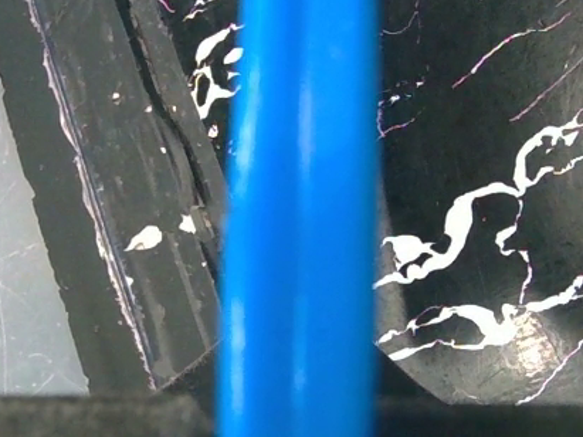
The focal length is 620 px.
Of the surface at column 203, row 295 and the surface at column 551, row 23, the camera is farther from the surface at column 203, row 295.
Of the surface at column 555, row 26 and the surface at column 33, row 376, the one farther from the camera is the surface at column 33, row 376.
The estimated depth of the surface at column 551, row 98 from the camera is 24.6 centimeters.
